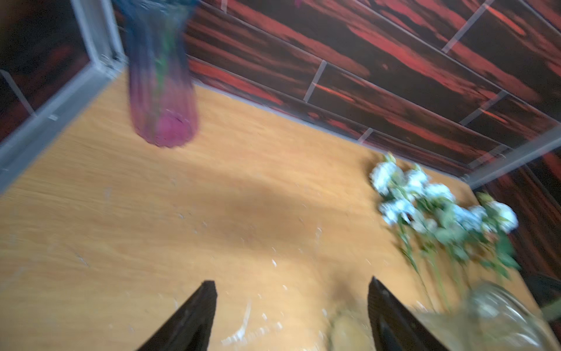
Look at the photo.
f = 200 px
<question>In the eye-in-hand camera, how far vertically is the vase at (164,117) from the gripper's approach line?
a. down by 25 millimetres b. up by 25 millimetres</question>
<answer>b.</answer>
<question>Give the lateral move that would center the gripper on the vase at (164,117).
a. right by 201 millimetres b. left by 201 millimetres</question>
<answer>b.</answer>
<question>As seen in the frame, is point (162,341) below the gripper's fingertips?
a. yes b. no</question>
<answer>a.</answer>
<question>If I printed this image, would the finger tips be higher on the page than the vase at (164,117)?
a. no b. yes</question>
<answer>a.</answer>
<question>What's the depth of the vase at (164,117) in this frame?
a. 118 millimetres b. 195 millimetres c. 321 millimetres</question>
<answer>c.</answer>
